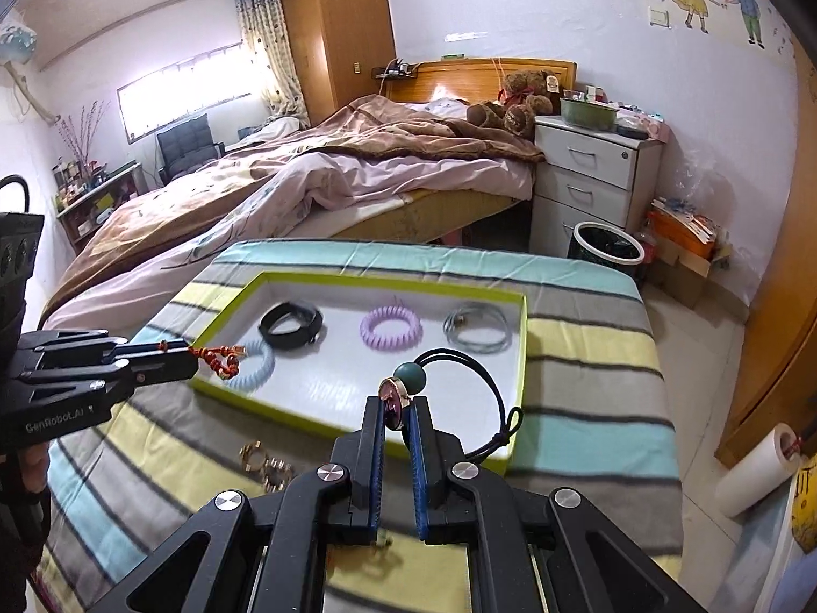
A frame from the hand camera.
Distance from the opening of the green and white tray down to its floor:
2.8 centimetres
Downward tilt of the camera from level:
39°
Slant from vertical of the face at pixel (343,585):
90°
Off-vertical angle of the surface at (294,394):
89°
